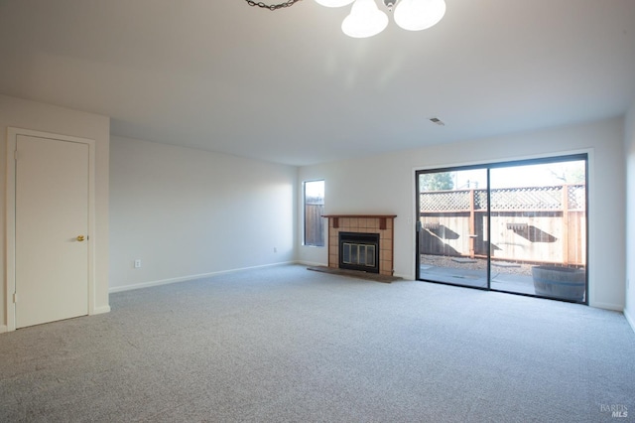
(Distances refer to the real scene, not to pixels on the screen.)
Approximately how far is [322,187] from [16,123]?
16.8 feet

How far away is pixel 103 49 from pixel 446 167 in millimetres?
4824

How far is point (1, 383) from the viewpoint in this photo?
83.2 inches

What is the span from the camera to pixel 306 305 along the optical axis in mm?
3922

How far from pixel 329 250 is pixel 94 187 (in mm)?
4447

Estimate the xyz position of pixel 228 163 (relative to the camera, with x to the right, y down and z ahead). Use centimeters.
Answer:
(-177, -96, 607)

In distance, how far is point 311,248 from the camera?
7.22 meters

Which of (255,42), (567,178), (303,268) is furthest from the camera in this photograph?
(303,268)

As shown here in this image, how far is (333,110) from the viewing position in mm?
3566

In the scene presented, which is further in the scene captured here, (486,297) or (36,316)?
(486,297)

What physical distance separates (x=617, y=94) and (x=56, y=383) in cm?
546

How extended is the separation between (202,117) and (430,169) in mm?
3813

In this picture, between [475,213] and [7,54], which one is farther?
[475,213]

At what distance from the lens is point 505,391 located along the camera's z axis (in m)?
2.01

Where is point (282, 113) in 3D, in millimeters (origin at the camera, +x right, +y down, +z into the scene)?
(-423, -1174, 3656)

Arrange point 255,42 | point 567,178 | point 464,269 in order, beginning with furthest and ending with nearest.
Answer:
point 464,269, point 567,178, point 255,42

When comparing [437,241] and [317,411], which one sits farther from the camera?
[437,241]

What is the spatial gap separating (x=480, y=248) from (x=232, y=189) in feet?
15.2

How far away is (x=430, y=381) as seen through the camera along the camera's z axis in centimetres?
213

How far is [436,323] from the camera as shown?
3295 mm

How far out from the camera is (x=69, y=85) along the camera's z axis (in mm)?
2881

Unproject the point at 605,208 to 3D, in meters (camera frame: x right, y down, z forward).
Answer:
(3.65, -0.04, 3.85)

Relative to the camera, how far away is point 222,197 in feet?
19.6
